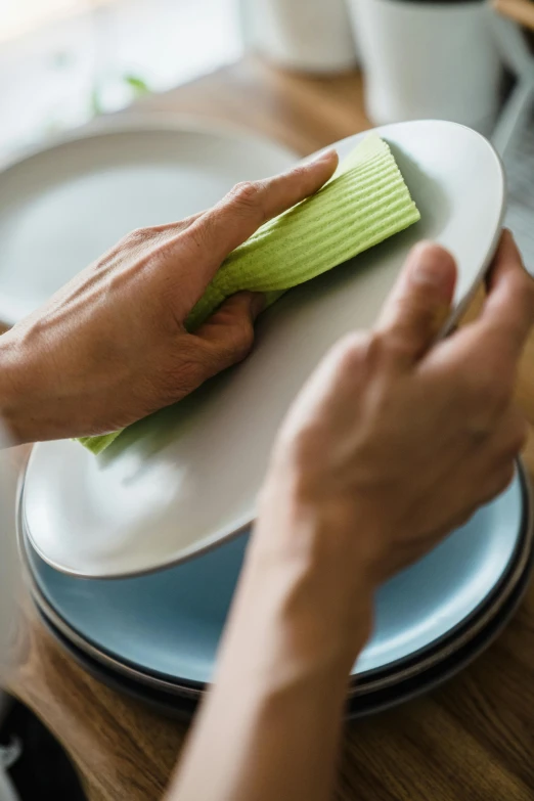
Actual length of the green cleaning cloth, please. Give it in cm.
18.0cm
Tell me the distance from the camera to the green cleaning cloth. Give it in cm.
57.1cm
